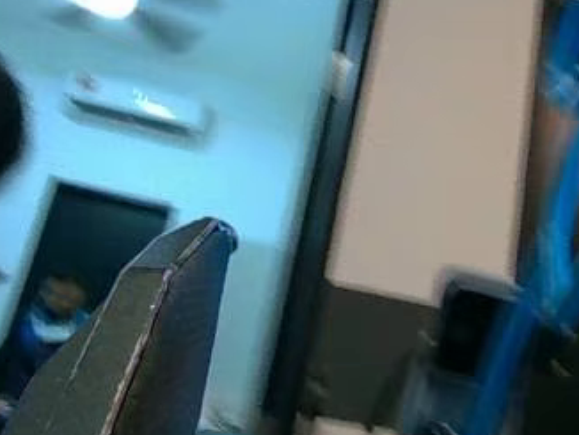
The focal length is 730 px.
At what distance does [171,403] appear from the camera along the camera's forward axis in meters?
0.086

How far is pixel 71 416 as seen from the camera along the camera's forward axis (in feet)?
0.240

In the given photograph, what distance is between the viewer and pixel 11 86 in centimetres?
103.1

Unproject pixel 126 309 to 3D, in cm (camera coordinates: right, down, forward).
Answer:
(-1.8, 1.0, 8.4)

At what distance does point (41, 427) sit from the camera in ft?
0.241

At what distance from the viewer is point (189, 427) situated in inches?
3.66

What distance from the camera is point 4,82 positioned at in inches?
40.42

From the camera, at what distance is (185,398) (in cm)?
9.1

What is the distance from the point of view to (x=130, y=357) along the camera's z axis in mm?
78

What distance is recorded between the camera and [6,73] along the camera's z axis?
1.033 metres
